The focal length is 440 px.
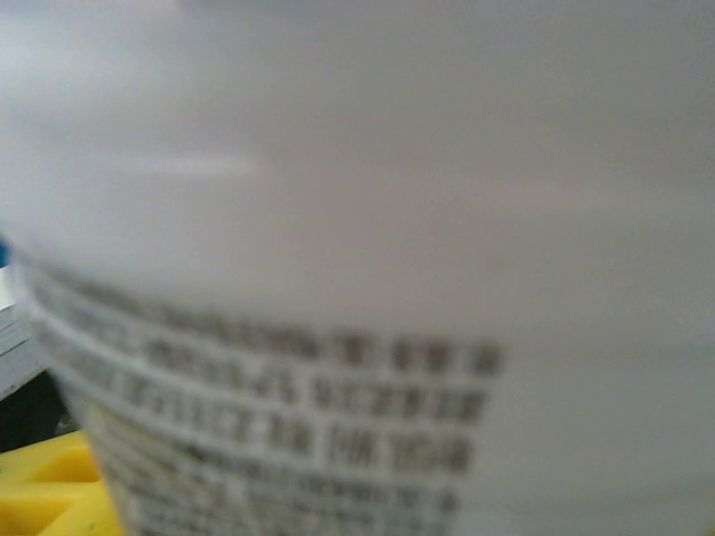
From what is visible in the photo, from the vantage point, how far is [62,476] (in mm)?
67

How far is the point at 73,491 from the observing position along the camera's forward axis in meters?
0.060
